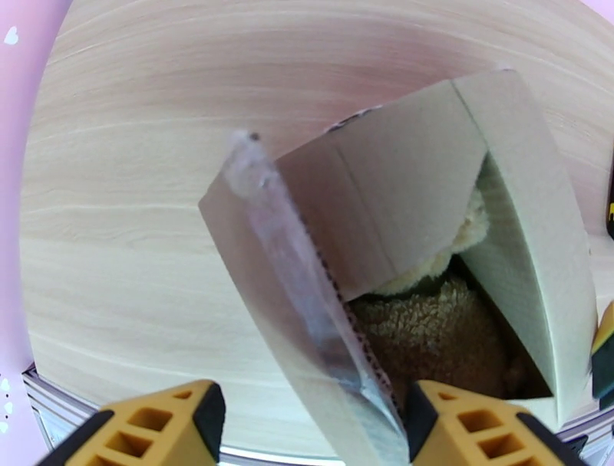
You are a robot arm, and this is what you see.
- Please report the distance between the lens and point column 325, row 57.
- 28.4 cm
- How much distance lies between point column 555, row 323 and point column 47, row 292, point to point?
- 52.6 cm
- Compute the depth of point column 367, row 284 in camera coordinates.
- 13.2 cm
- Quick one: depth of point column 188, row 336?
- 30.8 cm
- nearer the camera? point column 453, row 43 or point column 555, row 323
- point column 555, row 323
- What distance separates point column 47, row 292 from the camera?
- 31.4 cm
